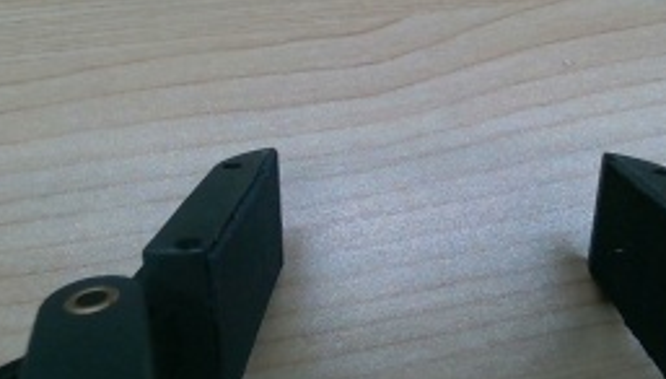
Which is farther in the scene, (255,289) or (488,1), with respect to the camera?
(488,1)

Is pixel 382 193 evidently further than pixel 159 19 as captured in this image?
No

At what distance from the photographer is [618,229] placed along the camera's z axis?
85 millimetres

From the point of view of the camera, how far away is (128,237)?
117 mm

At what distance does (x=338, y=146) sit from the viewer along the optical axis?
0.123 metres

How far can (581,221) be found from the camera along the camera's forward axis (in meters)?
0.111

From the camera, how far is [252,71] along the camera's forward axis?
13.4 cm

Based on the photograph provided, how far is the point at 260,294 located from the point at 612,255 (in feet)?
0.180

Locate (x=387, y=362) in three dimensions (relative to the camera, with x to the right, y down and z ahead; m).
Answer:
(0.010, 0.031, 0.103)

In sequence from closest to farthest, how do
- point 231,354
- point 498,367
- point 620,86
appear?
point 231,354, point 498,367, point 620,86

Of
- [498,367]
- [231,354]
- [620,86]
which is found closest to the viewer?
[231,354]

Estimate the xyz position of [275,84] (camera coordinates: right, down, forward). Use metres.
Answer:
(-0.013, -0.025, 0.132)

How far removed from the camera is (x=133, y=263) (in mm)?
114

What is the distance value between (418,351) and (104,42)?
0.103 metres

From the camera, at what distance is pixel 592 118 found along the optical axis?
0.122 m

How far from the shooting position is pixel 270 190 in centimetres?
9.1

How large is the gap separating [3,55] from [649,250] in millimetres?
145

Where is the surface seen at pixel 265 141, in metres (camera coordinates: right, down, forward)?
(-0.014, -0.011, 0.125)

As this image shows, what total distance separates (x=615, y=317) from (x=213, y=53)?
4.14 inches

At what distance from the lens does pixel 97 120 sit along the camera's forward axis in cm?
13.0

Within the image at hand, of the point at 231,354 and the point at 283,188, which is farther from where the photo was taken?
the point at 283,188

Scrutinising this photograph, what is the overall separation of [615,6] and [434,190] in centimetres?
7.2

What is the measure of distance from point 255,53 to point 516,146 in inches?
2.57
